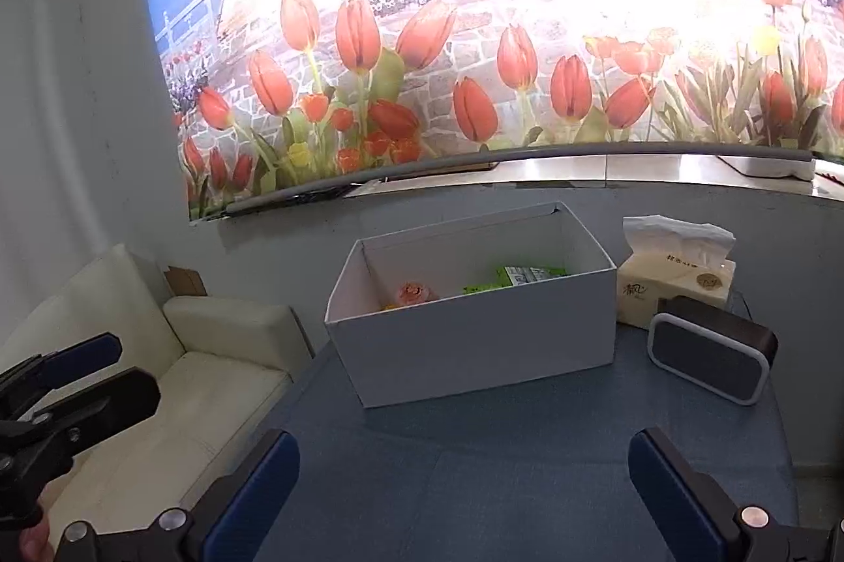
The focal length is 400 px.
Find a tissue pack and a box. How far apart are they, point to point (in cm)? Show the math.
Tissue pack: pixel (679, 259), depth ≈ 41.0 cm
Box: pixel (461, 341), depth ≈ 39.1 cm
Offset across the image ≈ 26.7 cm
Depth offset = 41.0 - 39.1 = 1.9 cm
Total distance = sqrt(offset across the image^2 + depth offset^2) = sqrt(26.7^2 + 1.9^2) = 26.8 cm
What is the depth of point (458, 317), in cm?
37.4
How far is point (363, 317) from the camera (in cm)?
37.1
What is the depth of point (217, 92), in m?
0.61
